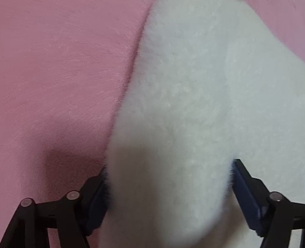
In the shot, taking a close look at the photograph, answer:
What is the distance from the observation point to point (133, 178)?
92 mm

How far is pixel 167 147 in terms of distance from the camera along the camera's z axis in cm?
9.3

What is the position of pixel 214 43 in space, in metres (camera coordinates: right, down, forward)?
(0.043, -0.058, 0.113)

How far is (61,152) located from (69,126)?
0.055 ft

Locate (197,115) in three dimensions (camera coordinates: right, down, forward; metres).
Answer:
(0.025, -0.005, 0.098)

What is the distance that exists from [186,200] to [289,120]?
13.1 cm

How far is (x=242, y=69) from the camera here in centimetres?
12.1

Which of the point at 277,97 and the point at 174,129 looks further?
the point at 277,97

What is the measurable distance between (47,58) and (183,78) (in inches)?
3.78

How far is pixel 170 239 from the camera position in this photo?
82 millimetres

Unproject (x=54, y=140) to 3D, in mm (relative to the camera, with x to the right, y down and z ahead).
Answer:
(-63, 11, 101)

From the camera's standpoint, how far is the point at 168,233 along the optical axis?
83mm

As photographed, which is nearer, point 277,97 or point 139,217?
point 139,217

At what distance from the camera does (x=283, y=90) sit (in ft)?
0.444

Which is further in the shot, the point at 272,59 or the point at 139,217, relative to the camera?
the point at 272,59

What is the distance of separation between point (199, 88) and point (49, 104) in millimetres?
97

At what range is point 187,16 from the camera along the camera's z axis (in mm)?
112

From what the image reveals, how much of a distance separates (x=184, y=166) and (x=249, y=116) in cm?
6.8

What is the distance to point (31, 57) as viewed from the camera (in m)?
0.102

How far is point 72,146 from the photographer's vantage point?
10.4 cm
